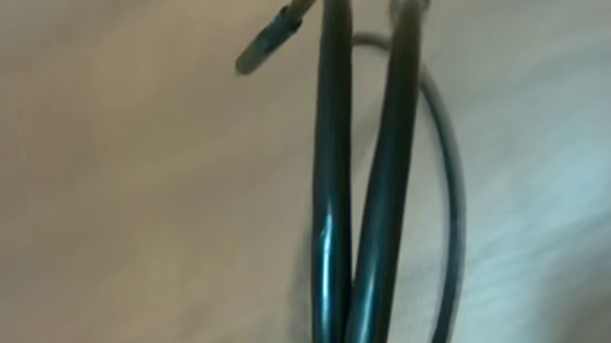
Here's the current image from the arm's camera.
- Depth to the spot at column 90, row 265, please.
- about 0.449 m
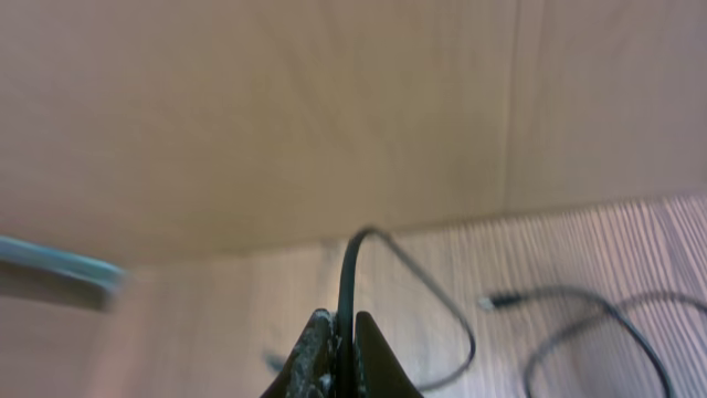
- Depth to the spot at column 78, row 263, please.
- about 0.543 m
